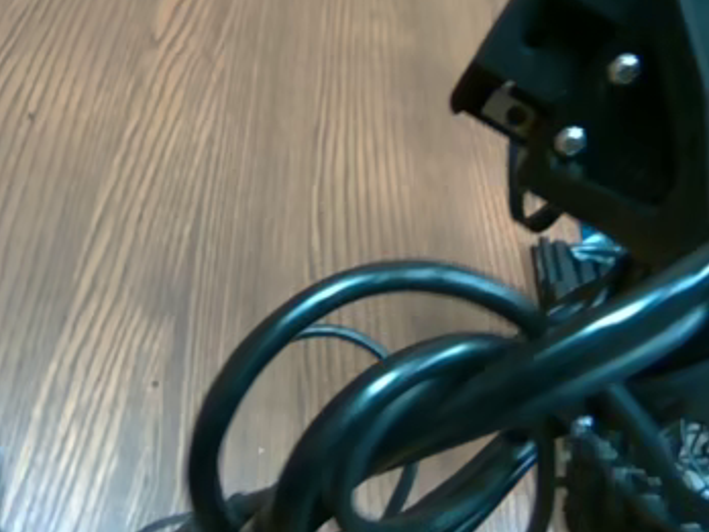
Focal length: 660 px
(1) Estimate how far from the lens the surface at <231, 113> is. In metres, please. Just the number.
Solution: 0.573
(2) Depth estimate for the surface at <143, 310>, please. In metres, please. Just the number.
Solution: 0.445
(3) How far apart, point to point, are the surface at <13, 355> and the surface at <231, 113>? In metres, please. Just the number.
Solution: 0.280
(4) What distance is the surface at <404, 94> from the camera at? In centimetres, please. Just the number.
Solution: 66.8
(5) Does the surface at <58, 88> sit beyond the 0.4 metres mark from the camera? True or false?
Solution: True.
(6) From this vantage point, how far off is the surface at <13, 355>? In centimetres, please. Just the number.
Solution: 39.7
